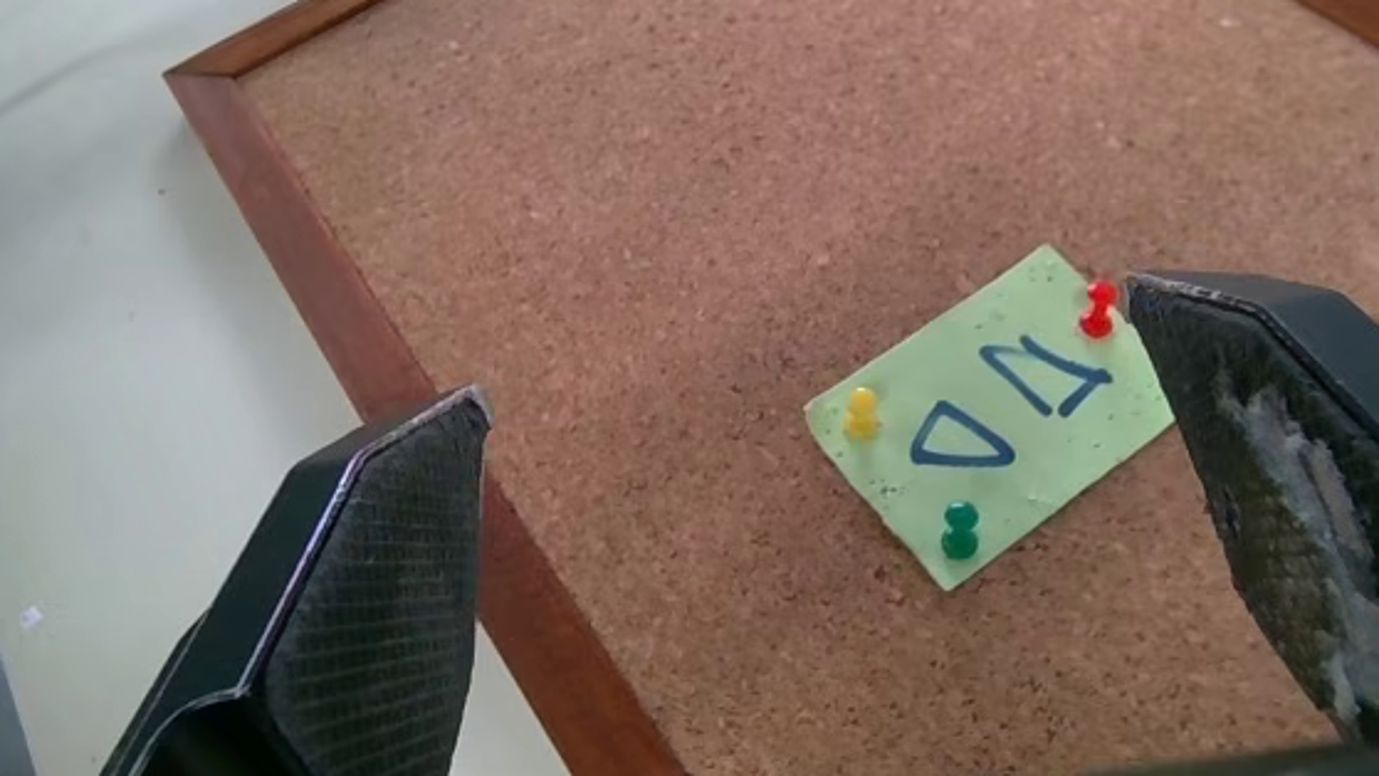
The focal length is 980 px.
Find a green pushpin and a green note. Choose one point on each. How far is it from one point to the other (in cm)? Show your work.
Green pushpin: pixel (960, 525), depth ≈ 20.6 cm
Green note: pixel (989, 413), depth ≈ 22.2 cm
Offset in the image plane ≈ 2.4 cm
Depth offset = 22.2 − 20.6 = 1.6 cm
Total distance = √(offset in the image plane² + depth offset²) = √(2.4² + 1.6²) = 2.9 cm
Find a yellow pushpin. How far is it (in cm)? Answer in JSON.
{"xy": [863, 413], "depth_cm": 22.1}
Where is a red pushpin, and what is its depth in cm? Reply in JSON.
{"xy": [1096, 307], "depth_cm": 23.2}
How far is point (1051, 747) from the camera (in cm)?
18.5
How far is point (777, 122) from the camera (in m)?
0.274
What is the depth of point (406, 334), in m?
0.245
